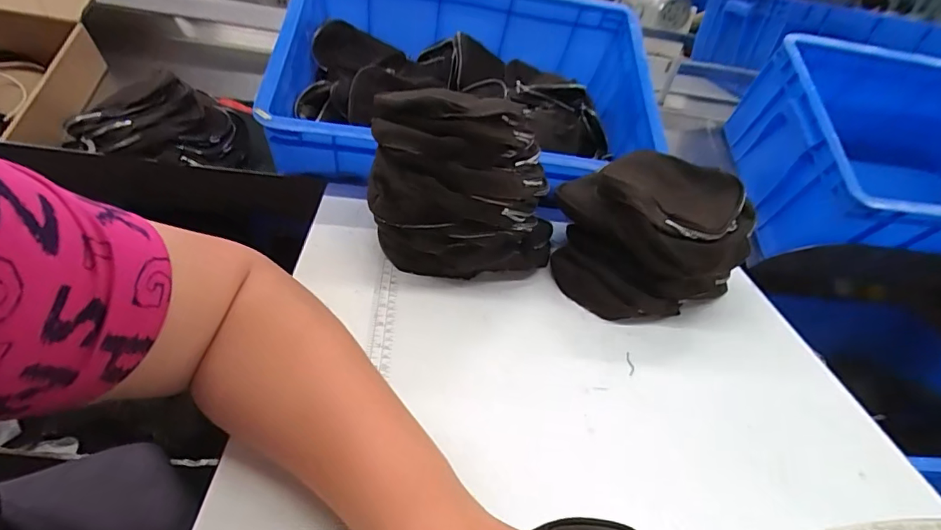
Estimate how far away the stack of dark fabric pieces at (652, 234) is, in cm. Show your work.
Opposite edges: (552, 252), (750, 252)
Physical size: about 22.6 cm
Size in pixels = 750 - 552 = 198 px
Focal length: about 480 px
Distance from the camera = focal length * physical size / size in pixels = 480 * 22.6 / 198 = 54.8 cm
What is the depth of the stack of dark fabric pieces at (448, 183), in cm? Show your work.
Opposite edges: (455, 91), (455, 278)
Physical size: about 19.7 cm
Size in pixels = 278 - 91 = 187 px
Distance from the camera = focal length * physical size / size in pixels = 480 * 19.7 / 187 = 50.6 cm
